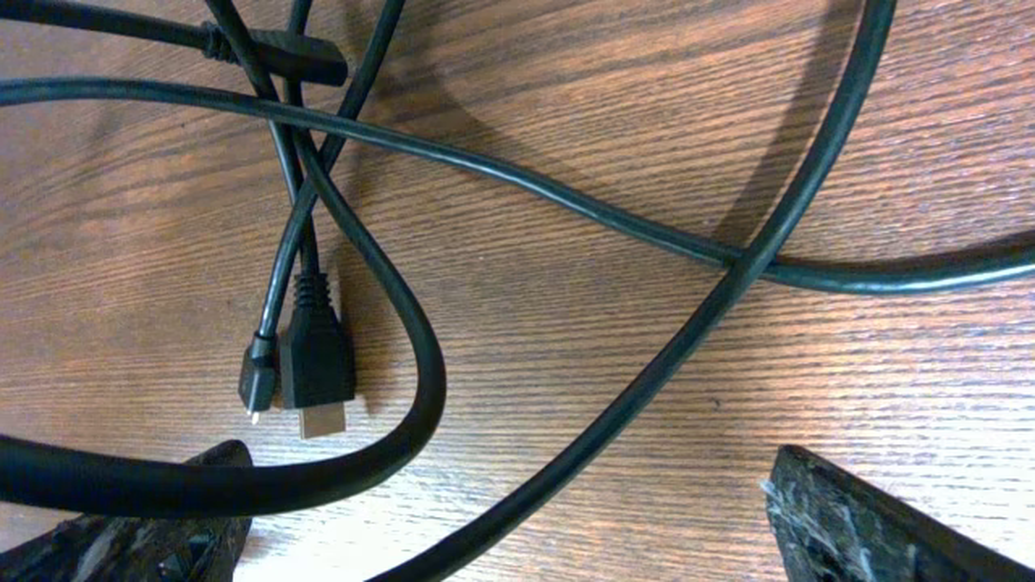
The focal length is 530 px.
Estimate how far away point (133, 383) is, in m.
0.228
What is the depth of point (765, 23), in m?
0.124
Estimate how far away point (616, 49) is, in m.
0.139
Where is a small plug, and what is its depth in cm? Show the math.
Location: (256, 387)
Opposite edges: (252, 414), (266, 338)
Span in pixels = sqrt((266 - 252)**2 + (414 - 338)**2) = 77 px
Real span ~ 2.8 cm
Depth = focal length * real span / span in pixels = 530 * 2.8 / 77 = 19.3 cm
